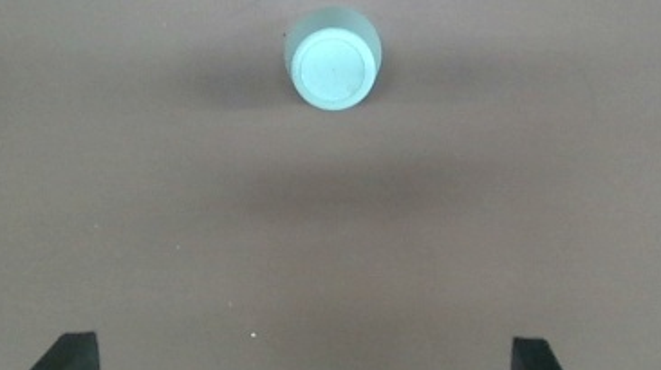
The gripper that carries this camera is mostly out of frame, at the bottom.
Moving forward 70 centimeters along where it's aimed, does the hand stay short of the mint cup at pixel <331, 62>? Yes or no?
no
